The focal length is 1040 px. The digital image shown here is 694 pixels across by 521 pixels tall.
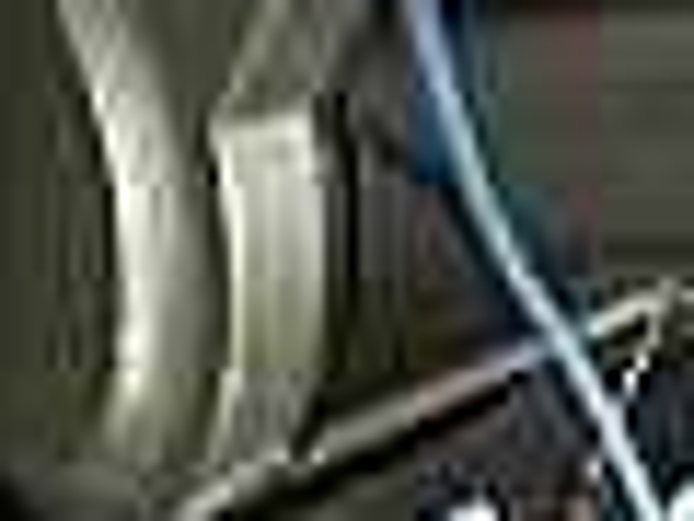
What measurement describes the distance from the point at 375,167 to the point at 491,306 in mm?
40

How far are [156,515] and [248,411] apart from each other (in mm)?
26

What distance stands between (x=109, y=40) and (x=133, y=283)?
32 millimetres

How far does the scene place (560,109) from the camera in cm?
17.3

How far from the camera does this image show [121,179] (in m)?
0.133

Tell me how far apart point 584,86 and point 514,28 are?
1.9 centimetres

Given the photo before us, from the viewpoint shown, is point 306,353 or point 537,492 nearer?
point 306,353

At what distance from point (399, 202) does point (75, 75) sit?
0.048 metres

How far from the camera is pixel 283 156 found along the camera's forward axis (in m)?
0.133

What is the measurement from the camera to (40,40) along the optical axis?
13.8 centimetres

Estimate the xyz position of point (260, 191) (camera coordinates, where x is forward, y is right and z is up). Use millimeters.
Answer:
(131, -11, 9)

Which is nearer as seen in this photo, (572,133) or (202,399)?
(202,399)

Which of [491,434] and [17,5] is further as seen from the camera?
[491,434]

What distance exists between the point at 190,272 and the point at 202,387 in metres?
0.017

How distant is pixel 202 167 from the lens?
0.130 m

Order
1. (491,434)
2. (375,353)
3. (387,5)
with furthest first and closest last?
(491,434)
(375,353)
(387,5)

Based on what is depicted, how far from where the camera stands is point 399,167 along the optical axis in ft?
0.480

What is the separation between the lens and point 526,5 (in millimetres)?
170

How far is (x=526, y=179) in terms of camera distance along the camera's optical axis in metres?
0.170

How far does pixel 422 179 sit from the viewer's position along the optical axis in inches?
5.91

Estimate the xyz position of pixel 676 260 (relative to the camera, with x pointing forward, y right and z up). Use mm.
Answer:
(216, 66, 0)

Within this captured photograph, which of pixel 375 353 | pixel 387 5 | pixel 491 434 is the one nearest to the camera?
pixel 387 5

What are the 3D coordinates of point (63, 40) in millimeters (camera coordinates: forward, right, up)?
(134, -38, 29)
